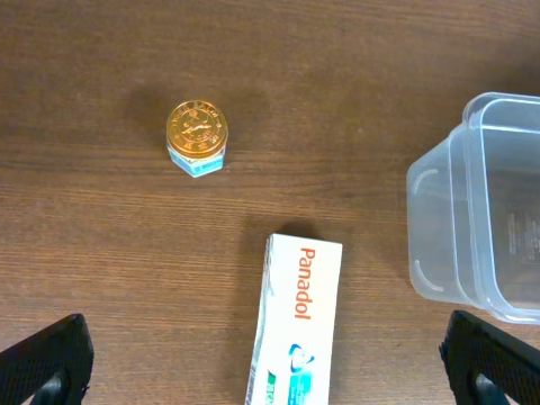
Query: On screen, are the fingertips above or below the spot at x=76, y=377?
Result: The fingertips appear above the spot at x=76, y=377 in the image.
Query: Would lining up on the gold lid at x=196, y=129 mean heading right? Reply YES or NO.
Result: NO
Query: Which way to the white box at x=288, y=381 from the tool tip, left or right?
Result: Right, as far as I can tell.
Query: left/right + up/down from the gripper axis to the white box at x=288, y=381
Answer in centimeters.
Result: The gripper should go 1 cm to the right and 13 cm down.
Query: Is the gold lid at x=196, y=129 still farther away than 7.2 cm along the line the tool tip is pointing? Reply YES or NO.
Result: YES
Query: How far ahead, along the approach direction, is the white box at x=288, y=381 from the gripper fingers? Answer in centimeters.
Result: Roughly 9 cm ahead of the tips.
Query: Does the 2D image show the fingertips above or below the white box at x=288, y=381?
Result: In the 2D image, the fingertips are above the white box at x=288, y=381.
